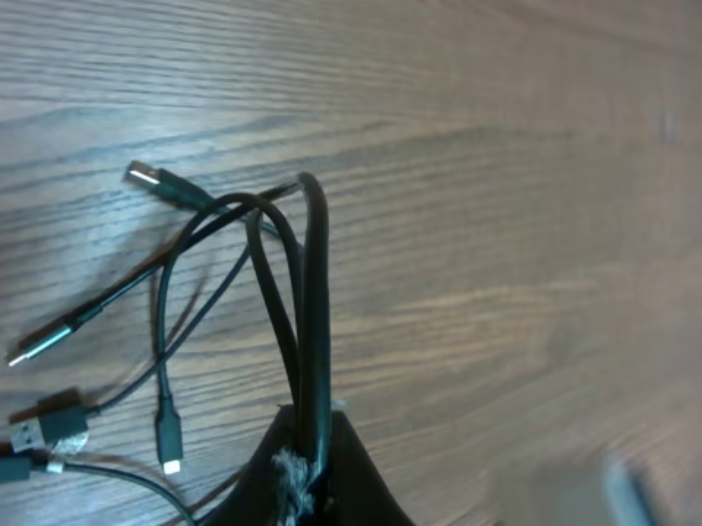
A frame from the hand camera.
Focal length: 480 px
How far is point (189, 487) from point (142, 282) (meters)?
0.112 m
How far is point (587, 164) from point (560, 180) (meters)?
0.039 m
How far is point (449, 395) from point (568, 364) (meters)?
0.136 m
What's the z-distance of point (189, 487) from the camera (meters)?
0.246 m
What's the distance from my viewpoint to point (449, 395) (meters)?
0.345 m
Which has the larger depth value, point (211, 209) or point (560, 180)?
point (560, 180)
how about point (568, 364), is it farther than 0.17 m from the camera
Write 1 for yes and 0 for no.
1
